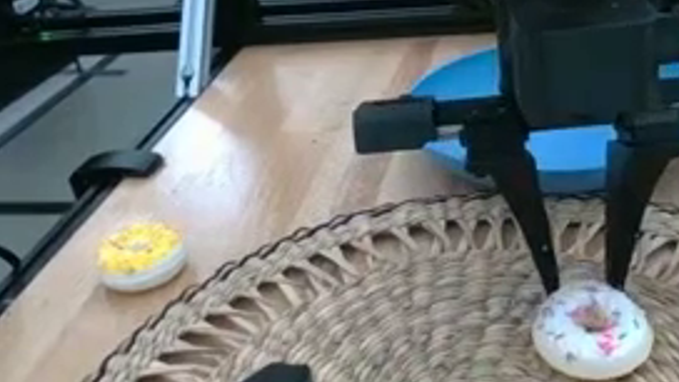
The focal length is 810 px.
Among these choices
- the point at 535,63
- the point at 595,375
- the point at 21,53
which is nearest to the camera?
the point at 535,63

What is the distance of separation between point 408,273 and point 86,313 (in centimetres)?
16.6

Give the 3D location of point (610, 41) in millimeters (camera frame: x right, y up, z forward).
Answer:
(90, 49, 264)

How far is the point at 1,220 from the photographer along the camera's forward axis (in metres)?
2.459

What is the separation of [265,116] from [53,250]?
0.626 feet

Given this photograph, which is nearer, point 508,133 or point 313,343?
point 508,133

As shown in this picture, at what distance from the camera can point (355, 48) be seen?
72.5cm

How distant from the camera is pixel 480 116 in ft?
1.069

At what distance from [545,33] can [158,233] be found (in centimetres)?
25.8

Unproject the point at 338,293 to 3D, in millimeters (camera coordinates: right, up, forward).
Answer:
(1, -50, 396)

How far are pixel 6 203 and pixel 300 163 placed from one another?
224.3 centimetres

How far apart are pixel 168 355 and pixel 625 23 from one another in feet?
0.797

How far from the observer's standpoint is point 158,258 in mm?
436

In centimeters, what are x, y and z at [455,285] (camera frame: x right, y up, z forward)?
(5.6, -4.5, 38.2)

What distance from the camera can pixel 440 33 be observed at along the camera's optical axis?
0.725 metres

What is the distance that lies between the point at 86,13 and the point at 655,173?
675mm

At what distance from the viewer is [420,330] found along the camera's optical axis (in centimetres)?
36.0

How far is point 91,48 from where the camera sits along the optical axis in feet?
2.764

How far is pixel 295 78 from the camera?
684mm

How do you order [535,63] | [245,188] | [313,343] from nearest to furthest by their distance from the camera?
[535,63]
[313,343]
[245,188]

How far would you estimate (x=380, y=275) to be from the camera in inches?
15.84

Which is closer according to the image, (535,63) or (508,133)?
(535,63)

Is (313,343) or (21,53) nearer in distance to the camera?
(313,343)
